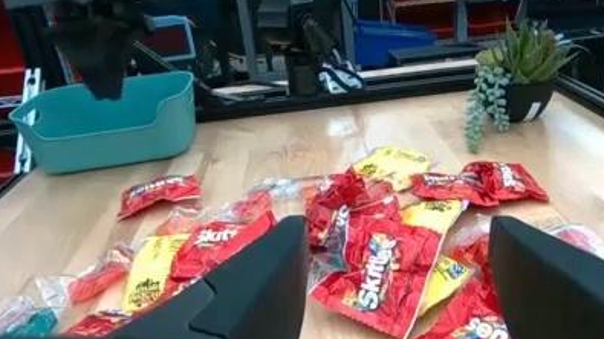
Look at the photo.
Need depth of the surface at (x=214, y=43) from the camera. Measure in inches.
Maybe 108.0 in.
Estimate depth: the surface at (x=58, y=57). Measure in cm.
70.0 cm or so.
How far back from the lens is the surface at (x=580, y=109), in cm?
Around 61.5 cm.
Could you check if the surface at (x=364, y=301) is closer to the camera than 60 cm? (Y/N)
Y.
